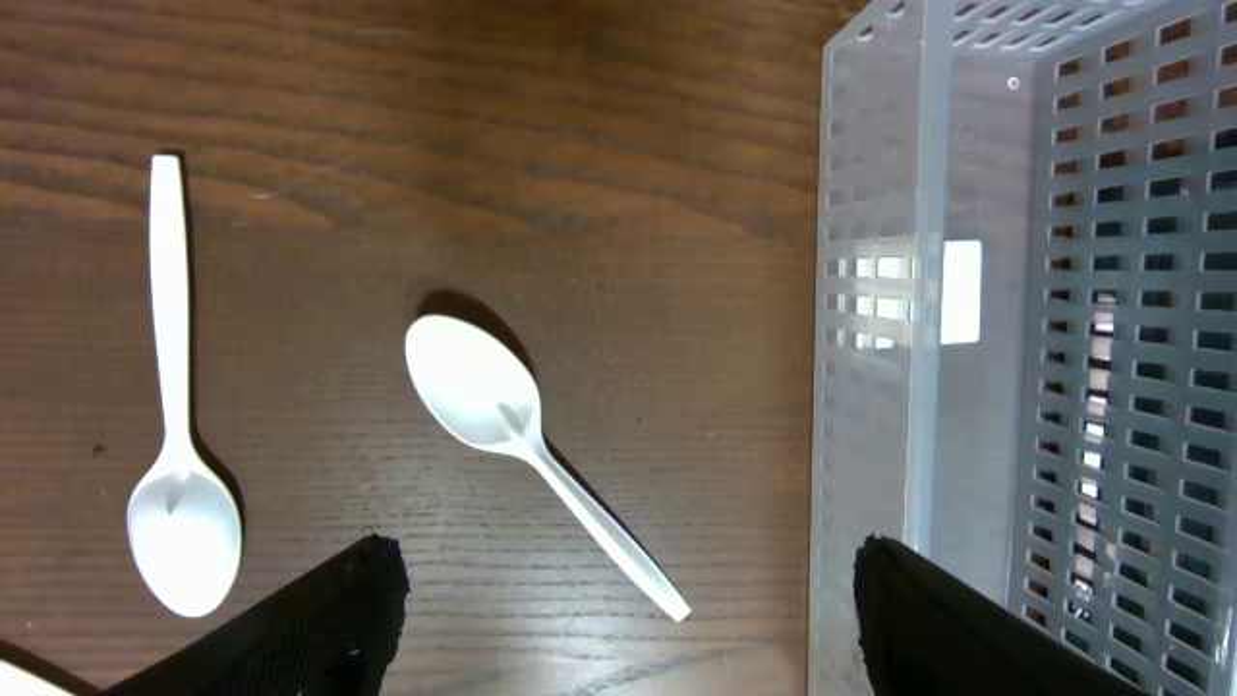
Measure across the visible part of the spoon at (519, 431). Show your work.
Real size ~ 15.6 cm
Edges: (413, 325), (674, 586)
Size in the image = sqrt((674 - 413)**2 + (586 - 325)**2) = 369 px
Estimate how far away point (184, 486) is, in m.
0.231
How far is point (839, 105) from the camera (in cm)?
24.0
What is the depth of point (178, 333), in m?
0.225
